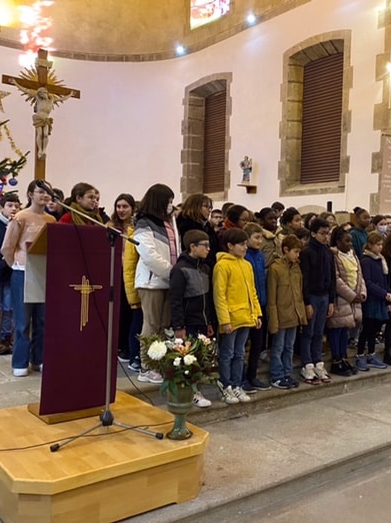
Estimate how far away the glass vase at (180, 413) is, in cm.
280.1
